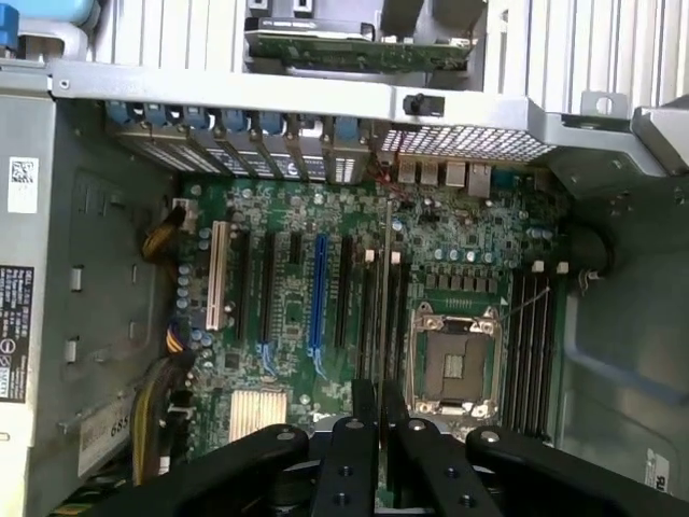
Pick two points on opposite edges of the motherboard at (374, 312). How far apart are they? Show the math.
Real size ~ 27.8 cm
Edges: (174, 317), (510, 310)
Size in pixels = sqrt((510 - 174)**2 + (317 - 310)**2) = 336 px
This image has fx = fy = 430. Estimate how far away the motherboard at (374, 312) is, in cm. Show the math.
Depth = focal length * real size / size in pixels = 430 * 27.8 / 336 = 35.6 cm
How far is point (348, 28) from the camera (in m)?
0.288
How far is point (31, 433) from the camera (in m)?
0.200
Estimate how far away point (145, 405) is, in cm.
26.3
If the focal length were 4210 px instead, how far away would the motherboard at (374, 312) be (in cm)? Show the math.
Depth = focal length * real size / size in pixels = 4210 * 27.8 / 336 = 348.3 cm
